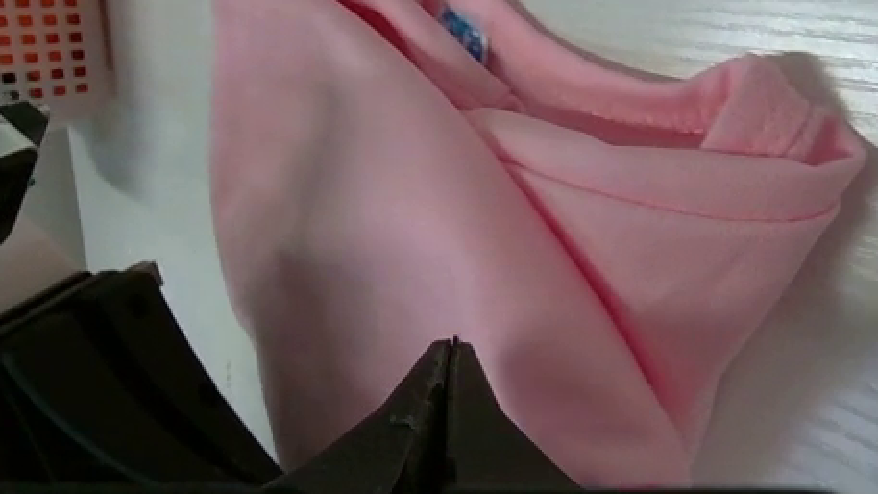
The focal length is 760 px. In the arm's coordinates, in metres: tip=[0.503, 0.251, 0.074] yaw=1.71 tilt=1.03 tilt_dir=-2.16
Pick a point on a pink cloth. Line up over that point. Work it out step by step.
Pink cloth: pixel (586, 218)
Where the gripper would land: (505, 341)
Gap right in the picture ≈ 0.001 m
Gap up in the picture ≈ 0.023 m
Picture right, in the arm's axes = (cos(yaw), sin(yaw)) = (cos(1.71), sin(1.71)) = (-0.139, 0.990)
Picture up, in the arm's axes = (-sin(yaw), cos(yaw)) = (-0.990, -0.139)
Move = gap right × picture right + gap up × picture up = 0.001 × (-0.139, 0.990) + 0.023 × (-0.990, -0.139) = (-0.023, -0.002) m
New position = tip + move = (0.503, 0.251) + (-0.023, -0.002) = (0.480, 0.249) m
Distance to move = √((-0.023)² + (-0.002)²) = 0.023 m
Lined up before moving (within 0.02 m)? 0.023 ≥ 0.02, so no
